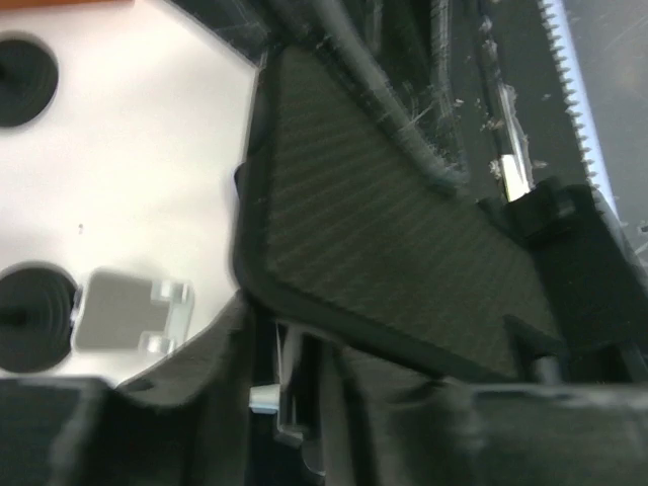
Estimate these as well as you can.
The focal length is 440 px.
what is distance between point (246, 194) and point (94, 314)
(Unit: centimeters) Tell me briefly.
Close to 29 centimetres.
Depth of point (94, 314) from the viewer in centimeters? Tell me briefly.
Around 32 centimetres.
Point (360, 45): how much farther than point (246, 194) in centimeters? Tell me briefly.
by 2 centimetres
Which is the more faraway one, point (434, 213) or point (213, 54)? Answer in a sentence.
That would be point (213, 54).
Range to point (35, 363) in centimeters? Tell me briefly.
Around 40 centimetres.
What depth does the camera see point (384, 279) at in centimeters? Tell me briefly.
9 centimetres, roughly.
